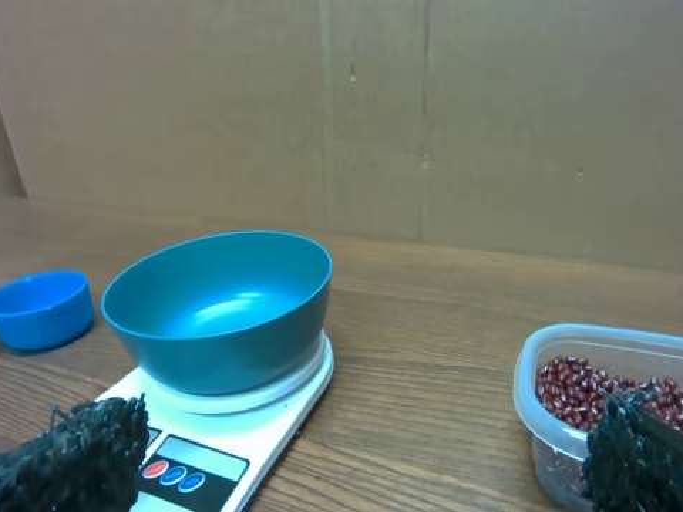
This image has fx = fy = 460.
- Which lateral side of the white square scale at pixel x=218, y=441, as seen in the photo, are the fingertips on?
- Right
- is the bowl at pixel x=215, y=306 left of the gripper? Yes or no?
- Yes
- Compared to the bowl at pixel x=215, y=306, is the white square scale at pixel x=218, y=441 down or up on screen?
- Down
